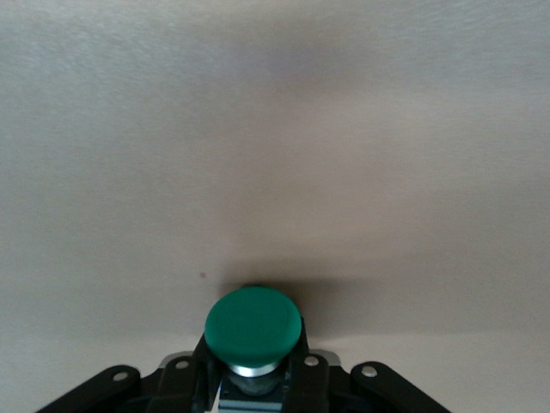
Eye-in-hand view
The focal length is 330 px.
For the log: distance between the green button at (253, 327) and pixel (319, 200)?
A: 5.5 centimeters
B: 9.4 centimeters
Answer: A: 5.5 centimeters
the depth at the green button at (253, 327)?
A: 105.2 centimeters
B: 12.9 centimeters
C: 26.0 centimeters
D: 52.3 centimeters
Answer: B: 12.9 centimeters
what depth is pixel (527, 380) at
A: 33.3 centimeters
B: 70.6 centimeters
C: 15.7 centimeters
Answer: C: 15.7 centimeters
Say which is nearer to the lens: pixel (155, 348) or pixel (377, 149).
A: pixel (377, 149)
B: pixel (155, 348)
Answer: A: pixel (377, 149)
